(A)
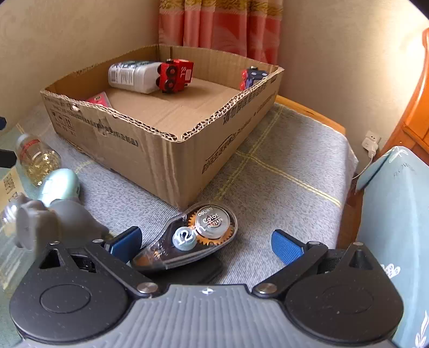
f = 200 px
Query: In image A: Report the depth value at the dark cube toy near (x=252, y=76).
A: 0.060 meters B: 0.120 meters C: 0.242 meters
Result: C
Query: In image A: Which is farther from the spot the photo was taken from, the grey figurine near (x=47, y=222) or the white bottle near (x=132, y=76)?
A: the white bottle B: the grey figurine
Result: A
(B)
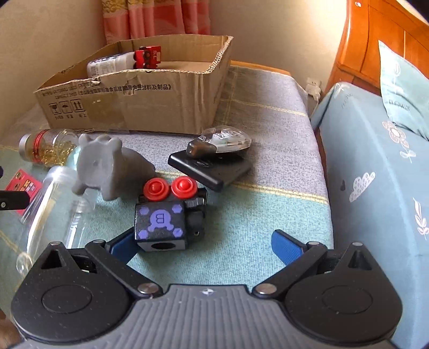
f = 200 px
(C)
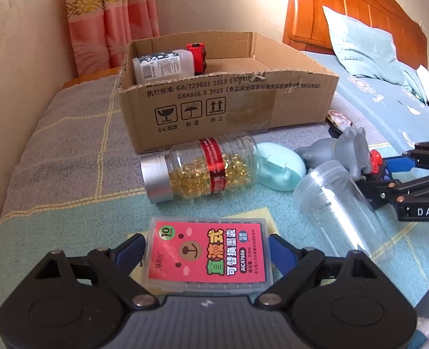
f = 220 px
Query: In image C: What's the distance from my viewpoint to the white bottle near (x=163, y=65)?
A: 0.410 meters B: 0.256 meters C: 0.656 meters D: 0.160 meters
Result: B
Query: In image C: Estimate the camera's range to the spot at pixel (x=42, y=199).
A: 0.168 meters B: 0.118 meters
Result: A
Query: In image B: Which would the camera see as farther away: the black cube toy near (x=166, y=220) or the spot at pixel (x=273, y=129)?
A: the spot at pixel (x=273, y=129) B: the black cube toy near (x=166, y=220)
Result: A
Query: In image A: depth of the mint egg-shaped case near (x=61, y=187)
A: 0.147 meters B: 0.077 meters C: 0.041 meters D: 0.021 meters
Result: A
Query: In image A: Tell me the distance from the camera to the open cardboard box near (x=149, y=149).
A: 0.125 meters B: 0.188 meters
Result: A
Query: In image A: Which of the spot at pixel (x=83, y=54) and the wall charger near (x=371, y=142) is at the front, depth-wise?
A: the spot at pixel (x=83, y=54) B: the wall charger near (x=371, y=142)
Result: A
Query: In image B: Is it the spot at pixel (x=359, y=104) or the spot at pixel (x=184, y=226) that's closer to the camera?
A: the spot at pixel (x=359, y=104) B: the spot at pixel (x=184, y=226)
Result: B
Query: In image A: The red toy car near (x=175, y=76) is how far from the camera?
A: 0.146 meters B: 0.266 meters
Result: B
